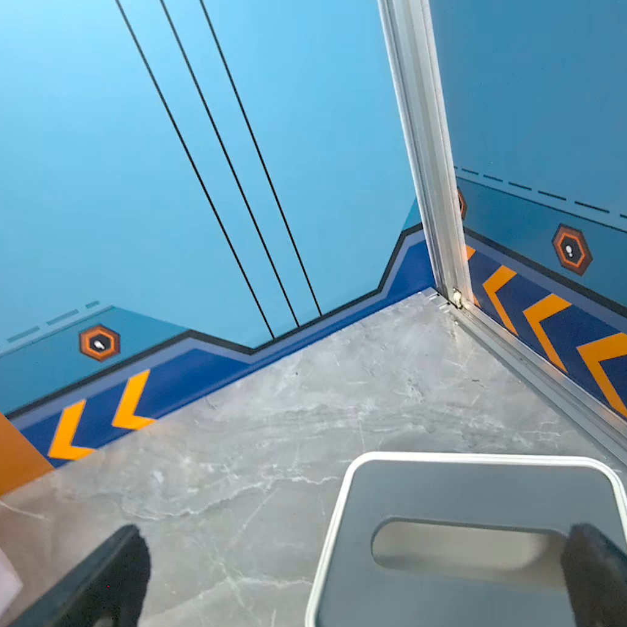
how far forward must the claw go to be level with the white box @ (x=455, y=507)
4.8 inches

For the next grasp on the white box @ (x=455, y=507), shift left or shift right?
right

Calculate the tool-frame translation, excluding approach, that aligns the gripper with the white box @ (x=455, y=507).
right: 2.5 inches and down: 5.4 inches

